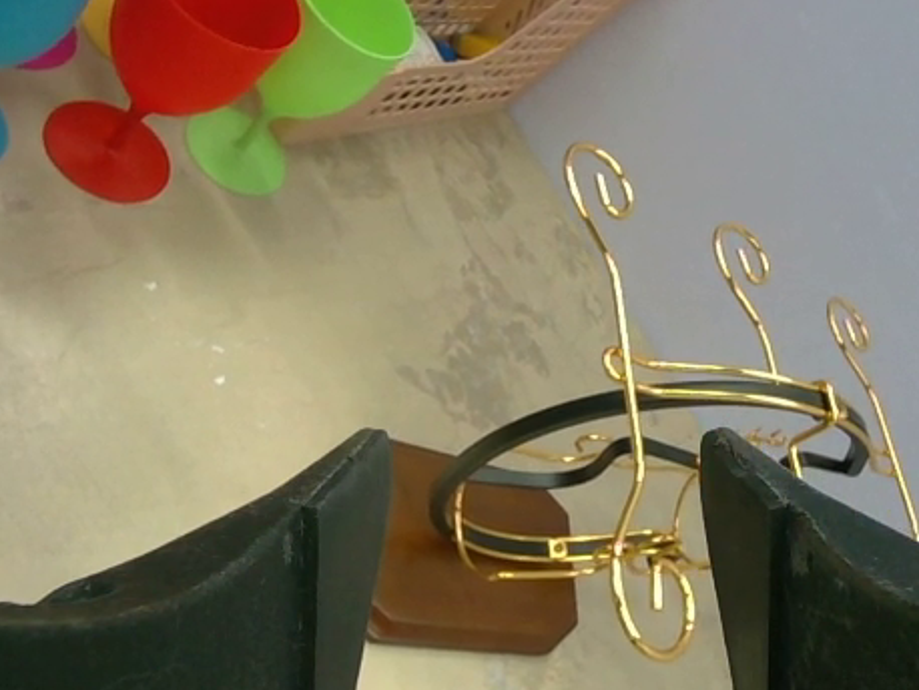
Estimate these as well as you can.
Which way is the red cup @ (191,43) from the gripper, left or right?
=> left
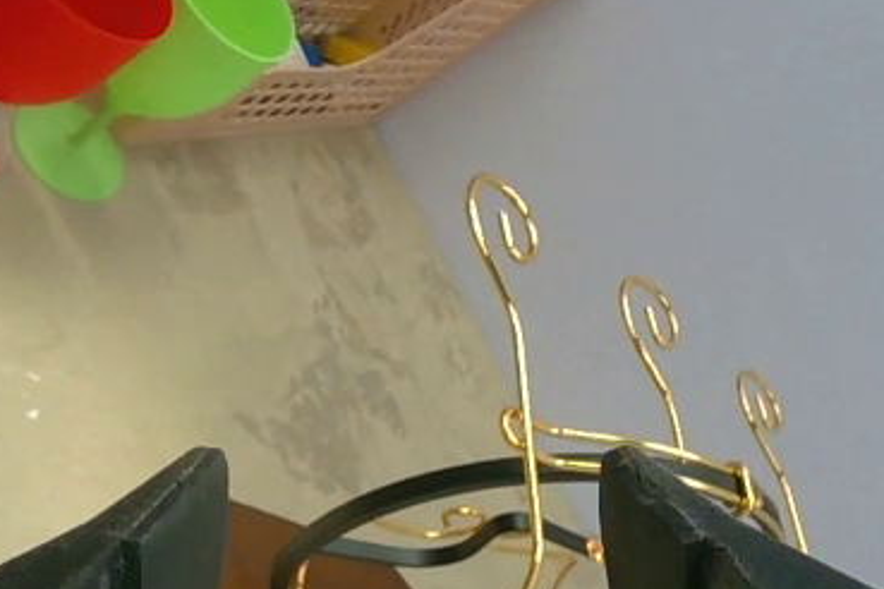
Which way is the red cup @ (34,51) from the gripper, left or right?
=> left
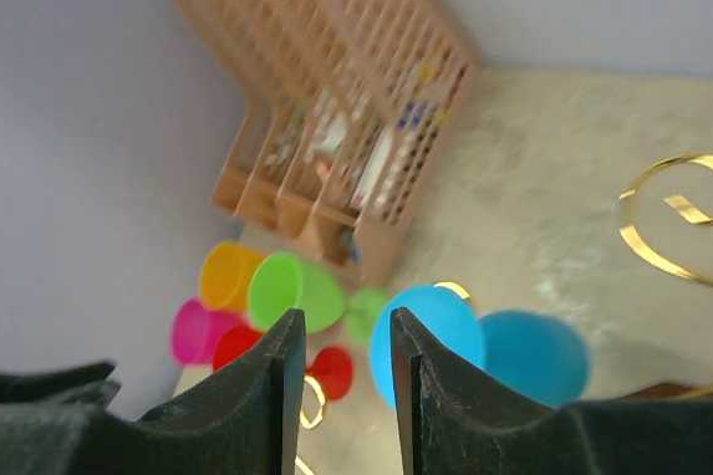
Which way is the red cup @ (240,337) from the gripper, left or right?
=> left
